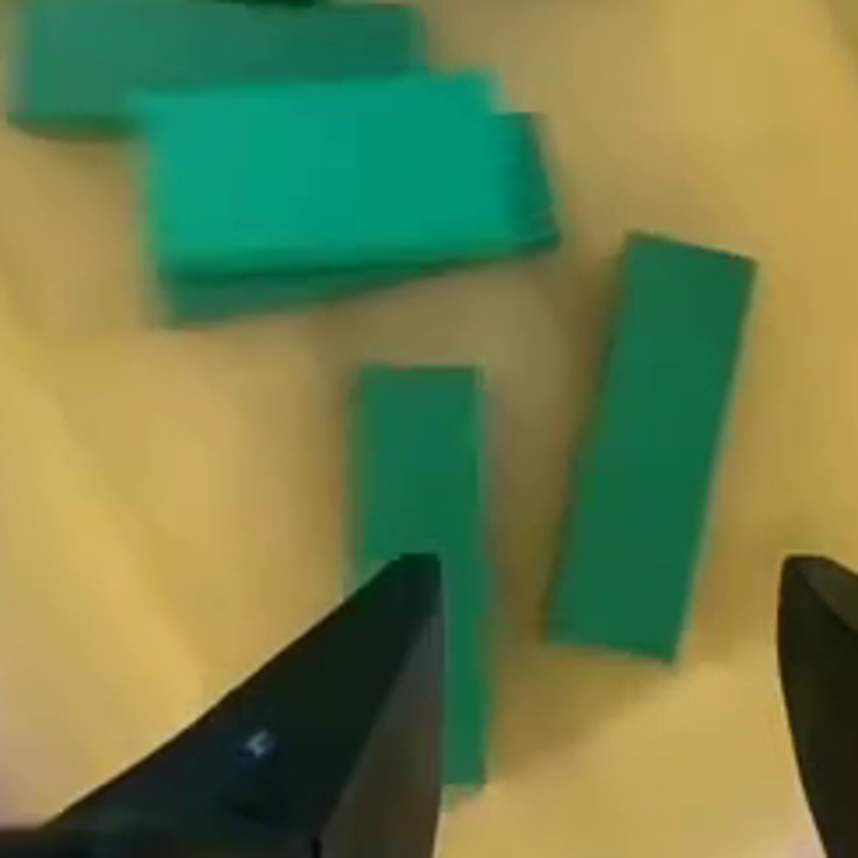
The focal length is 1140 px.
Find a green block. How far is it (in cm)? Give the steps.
Location: (632, 548)
Edge pixels: (612, 648), (690, 245)
Apparent span = √((690 - 612)² + (648 - 245)²) = 410 px
Actual span ≈ 7.2 cm
Distance = focal length × actual span / apparent span = 1140 × 7.2 / 410 = 20.0 cm
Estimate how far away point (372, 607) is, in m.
0.092
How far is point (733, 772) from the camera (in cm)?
21.2
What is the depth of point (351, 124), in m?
0.183
